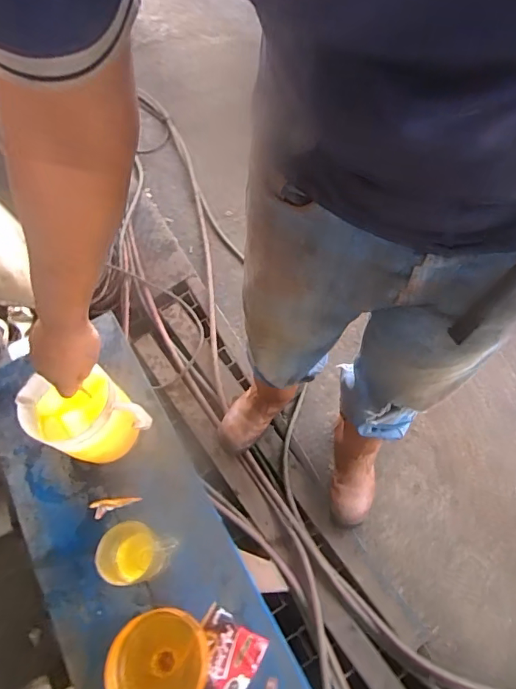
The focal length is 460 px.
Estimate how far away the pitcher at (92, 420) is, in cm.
70.5
